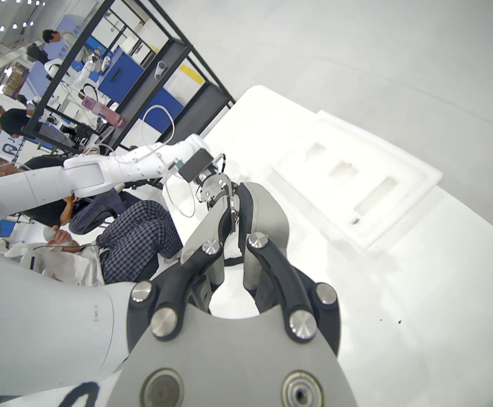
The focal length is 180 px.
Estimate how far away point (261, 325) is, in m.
0.058
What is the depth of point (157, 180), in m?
1.270
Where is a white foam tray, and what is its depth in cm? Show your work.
Pixel: (358, 181)
Endpoints: (308, 130), (404, 214)
Size in pixels = √((404 − 308)² + (214 − 130)²) = 128 px
True size ≈ 29.1 cm
Distance from the camera = focal length × true size ÷ size in pixels = 180 × 29.1 ÷ 128 = 40.9 cm
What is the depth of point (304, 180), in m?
0.451
